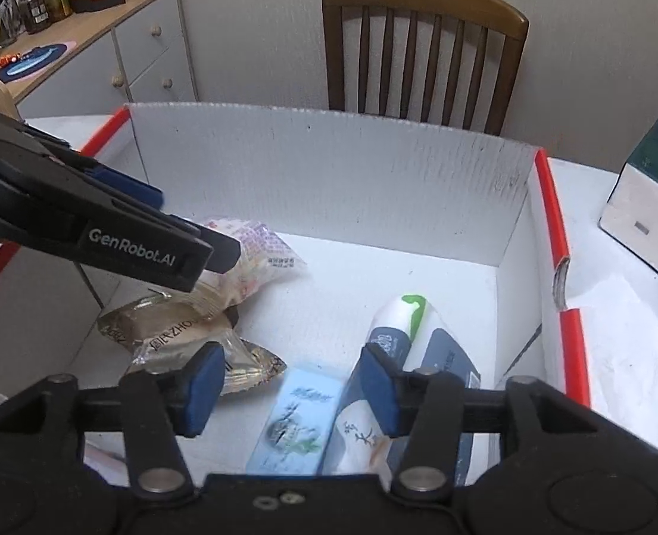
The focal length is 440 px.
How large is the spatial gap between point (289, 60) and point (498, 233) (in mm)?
906

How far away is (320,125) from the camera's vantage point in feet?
0.859

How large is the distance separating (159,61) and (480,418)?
39.85 inches

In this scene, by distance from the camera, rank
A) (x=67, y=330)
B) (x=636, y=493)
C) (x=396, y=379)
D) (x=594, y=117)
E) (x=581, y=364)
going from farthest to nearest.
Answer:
1. (x=594, y=117)
2. (x=67, y=330)
3. (x=581, y=364)
4. (x=396, y=379)
5. (x=636, y=493)

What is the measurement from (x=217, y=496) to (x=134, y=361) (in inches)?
7.35

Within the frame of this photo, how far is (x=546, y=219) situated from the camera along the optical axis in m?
0.209

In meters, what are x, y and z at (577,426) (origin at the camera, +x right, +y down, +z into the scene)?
(0.049, 0.031, 0.073)

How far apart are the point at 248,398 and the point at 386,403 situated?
163 mm

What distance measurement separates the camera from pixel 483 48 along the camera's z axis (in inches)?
33.53

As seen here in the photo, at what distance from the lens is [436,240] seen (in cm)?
30.9

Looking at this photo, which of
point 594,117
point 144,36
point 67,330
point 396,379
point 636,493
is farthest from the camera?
point 594,117

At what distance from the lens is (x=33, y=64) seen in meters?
0.546

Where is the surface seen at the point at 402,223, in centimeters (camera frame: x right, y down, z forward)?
(5.1, -3.0, 30.4)

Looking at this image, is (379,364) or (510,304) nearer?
(379,364)

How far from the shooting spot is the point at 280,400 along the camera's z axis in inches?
8.64

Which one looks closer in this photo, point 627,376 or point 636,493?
point 636,493

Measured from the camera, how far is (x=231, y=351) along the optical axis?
234 millimetres

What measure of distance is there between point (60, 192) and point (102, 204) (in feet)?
0.051

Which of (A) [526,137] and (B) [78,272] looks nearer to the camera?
(B) [78,272]

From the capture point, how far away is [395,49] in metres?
0.949

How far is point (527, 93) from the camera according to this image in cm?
97.9

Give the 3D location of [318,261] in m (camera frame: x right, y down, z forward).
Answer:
(-0.008, -0.004, 0.321)

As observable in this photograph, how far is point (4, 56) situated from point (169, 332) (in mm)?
714
